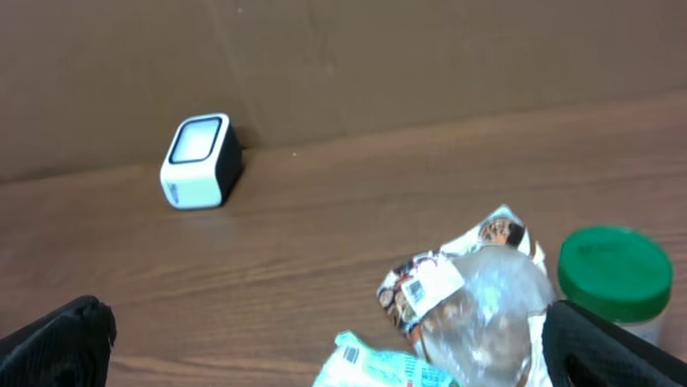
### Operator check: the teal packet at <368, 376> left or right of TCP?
Right, as far as I can tell.

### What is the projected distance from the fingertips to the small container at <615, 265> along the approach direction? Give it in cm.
The small container at <615, 265> is 15.9 cm ahead.

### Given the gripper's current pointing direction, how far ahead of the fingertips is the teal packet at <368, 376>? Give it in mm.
158 mm.

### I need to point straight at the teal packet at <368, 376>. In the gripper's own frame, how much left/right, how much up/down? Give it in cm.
To center the teal packet at <368, 376> on the tool axis, the gripper moves 2.4 cm to the right and 21.3 cm down.

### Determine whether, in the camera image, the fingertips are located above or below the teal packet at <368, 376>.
The fingertips appear above the teal packet at <368, 376> in the camera image.

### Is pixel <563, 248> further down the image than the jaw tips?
No.

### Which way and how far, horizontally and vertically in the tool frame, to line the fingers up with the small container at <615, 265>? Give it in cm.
Shift 18.3 cm to the right and 11.0 cm down.

